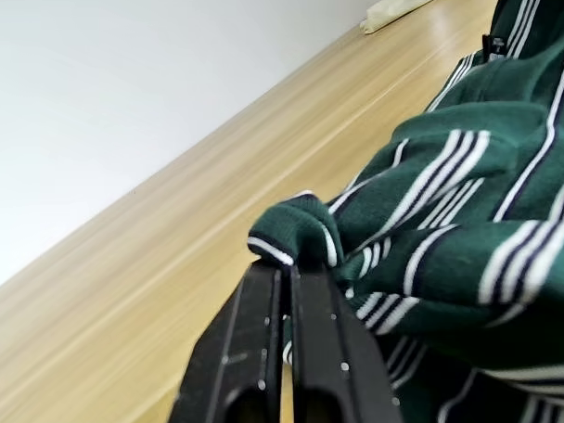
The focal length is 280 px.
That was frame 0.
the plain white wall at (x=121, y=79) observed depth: 19 inches
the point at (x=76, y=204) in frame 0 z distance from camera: 19 inches
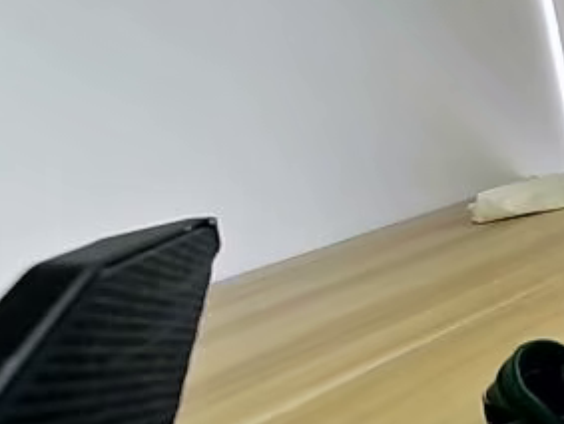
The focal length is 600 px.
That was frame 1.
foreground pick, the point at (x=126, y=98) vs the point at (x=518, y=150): the point at (x=126, y=98)
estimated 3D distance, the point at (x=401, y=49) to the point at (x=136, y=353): 36 inches
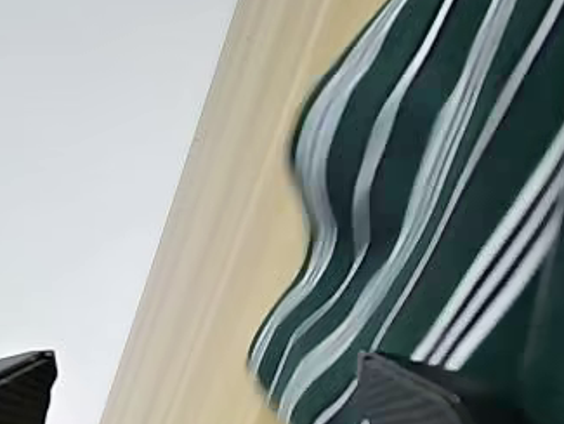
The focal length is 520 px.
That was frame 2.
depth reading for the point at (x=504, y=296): 5 inches
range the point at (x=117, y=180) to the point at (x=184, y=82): 5 inches
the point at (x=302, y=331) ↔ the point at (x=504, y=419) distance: 5 inches
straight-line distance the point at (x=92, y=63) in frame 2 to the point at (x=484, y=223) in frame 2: 20 inches
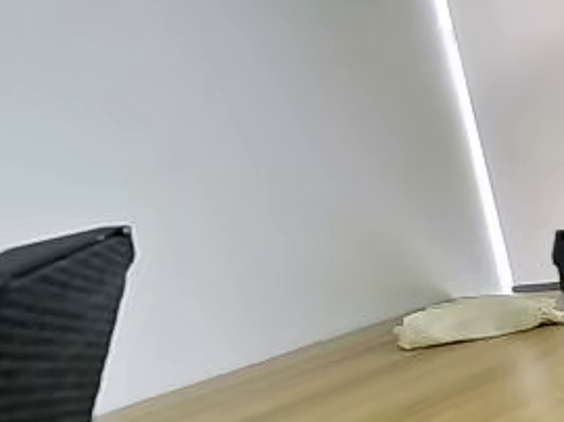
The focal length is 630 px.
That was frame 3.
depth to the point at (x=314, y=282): 39 inches
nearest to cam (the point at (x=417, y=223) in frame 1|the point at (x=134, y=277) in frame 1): the point at (x=134, y=277) in frame 1
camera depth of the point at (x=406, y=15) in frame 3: 44 inches
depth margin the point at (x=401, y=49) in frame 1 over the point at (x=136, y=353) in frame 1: 33 inches
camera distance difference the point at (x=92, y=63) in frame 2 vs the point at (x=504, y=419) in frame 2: 19 inches
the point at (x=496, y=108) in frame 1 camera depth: 39 inches
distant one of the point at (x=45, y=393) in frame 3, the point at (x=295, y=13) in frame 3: the point at (x=295, y=13) in frame 3
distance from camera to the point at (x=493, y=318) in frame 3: 35 inches
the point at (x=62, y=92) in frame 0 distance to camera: 18 inches
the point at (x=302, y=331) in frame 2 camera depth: 8 inches
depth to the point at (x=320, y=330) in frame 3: 39 inches
